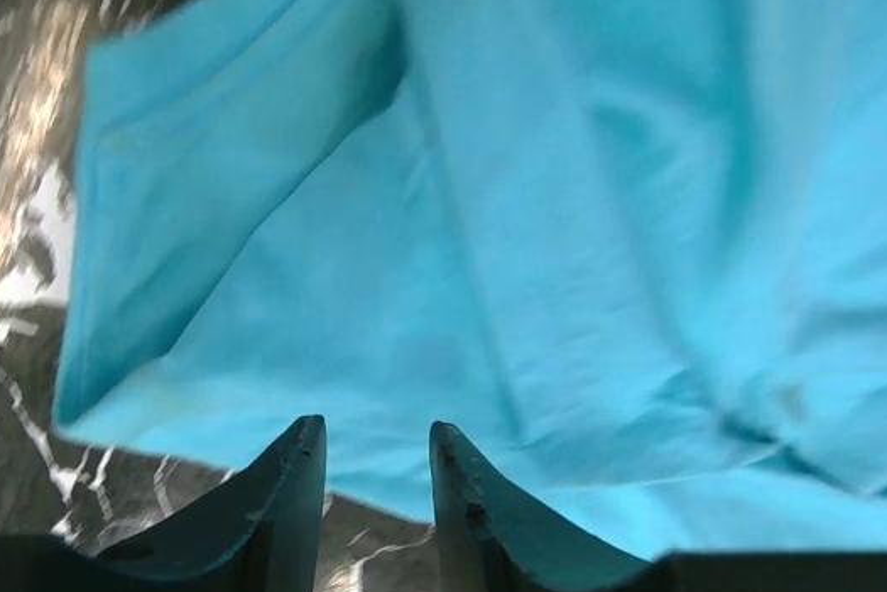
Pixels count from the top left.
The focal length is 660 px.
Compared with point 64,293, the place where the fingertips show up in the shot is lower.
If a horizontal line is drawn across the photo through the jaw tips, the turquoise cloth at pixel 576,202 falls above it.
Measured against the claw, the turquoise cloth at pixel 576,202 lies right.
